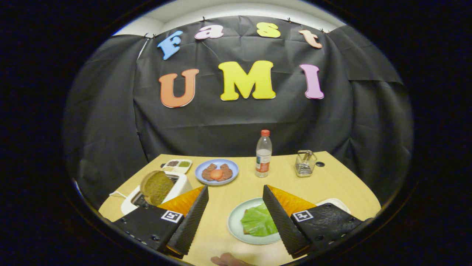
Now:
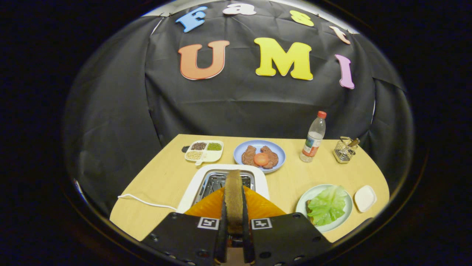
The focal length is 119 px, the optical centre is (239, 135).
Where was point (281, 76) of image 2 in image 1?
[244, 99]
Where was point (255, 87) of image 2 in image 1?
[221, 111]
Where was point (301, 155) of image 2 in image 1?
[256, 171]
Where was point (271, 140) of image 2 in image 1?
[232, 158]
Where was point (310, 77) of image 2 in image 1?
[272, 95]
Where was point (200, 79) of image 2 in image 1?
[176, 107]
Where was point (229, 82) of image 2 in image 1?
[198, 109]
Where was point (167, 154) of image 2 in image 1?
[149, 168]
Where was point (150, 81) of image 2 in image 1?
[137, 106]
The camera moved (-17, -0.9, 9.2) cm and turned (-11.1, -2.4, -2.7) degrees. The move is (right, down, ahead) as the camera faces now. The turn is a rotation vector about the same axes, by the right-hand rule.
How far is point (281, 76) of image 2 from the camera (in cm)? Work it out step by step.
Match in image 1: (244, 99)
Lens distortion: too large to triangulate
Depth ≈ 56.8 cm
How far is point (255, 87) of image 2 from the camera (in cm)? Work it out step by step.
Match in image 1: (221, 111)
Lens distortion: too large to triangulate
Depth ≈ 61.0 cm
